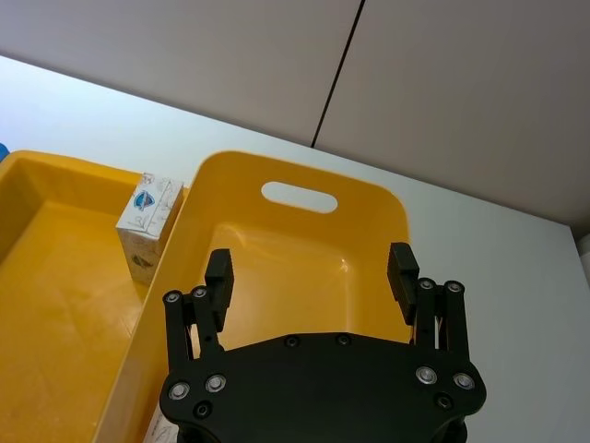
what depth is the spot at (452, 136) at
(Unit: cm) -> 45.3
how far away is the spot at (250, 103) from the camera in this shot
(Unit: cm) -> 48.0
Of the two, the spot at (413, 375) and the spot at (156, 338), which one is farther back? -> spot at (156, 338)
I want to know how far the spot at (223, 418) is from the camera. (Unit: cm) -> 9.7
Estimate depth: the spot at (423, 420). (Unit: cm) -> 9.4
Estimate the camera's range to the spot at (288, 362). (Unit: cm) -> 11.3
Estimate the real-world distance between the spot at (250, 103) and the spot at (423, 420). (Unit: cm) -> 44.8
